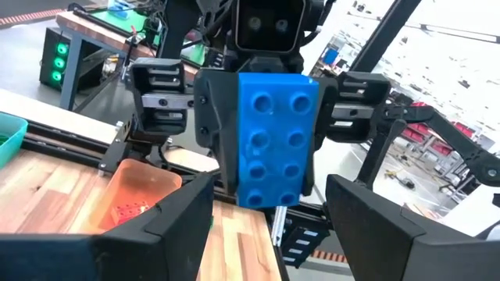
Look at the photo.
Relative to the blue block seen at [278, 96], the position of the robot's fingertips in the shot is lower.
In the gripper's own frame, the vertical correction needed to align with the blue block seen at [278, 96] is 4 cm up.
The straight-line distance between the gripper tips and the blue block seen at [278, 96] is 4 cm.
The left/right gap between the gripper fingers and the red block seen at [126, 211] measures 25 cm to the left.
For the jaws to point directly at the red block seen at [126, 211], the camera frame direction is down.
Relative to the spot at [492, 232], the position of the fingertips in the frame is higher.
